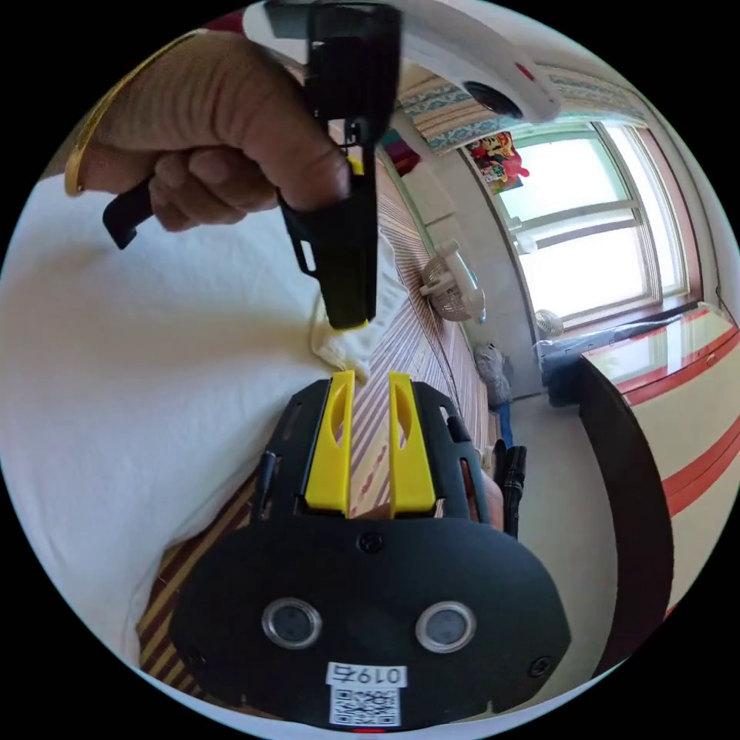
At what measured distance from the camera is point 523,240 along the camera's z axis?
5.274 feet

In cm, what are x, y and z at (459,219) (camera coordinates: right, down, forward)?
(82.6, -145.3, 163.5)

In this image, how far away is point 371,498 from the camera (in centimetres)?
28.4

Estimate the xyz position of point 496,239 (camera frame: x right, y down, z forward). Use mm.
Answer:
(1179, -1269, 1612)

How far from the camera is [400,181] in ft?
4.85

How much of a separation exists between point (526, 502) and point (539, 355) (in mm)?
1296

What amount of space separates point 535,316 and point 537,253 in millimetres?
734

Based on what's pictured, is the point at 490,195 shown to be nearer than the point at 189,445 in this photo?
No

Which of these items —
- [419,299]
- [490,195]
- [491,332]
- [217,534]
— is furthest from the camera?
[491,332]

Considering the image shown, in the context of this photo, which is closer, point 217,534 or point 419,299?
point 217,534

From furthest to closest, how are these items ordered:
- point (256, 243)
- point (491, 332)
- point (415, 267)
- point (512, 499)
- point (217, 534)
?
point (491, 332), point (415, 267), point (512, 499), point (256, 243), point (217, 534)

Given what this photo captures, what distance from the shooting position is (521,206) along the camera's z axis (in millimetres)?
1532

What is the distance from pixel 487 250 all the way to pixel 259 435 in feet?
7.53

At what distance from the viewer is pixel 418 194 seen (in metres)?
1.62

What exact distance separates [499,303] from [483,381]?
82.4cm

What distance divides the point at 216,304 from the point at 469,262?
2.19m

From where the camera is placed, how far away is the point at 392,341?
1.536 ft

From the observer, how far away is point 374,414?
0.34 m

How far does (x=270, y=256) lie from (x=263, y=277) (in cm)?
3.8

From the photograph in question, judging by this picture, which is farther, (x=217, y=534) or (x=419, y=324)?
(x=419, y=324)

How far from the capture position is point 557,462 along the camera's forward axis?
142.9 centimetres

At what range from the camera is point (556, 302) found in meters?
1.90

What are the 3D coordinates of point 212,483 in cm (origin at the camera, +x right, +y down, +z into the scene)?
(-12.5, 8.6, 12.9)
